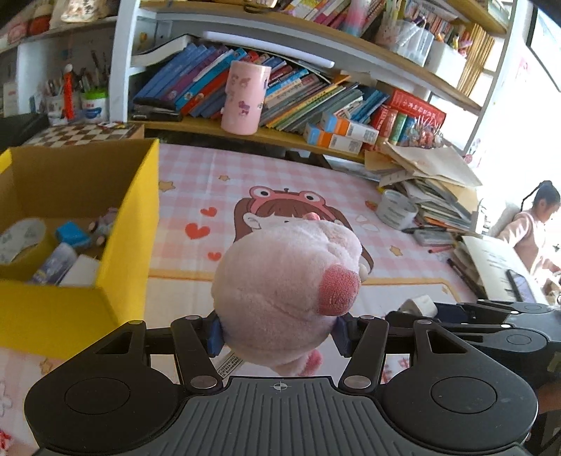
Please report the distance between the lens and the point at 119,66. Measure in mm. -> 371mm
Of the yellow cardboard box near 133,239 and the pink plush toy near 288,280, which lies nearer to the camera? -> The pink plush toy
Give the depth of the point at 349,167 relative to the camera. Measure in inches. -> 29.0in
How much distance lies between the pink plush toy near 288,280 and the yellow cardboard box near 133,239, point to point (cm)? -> 14.9cm
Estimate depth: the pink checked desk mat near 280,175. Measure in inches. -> 20.1in
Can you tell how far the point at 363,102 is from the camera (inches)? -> 23.1in
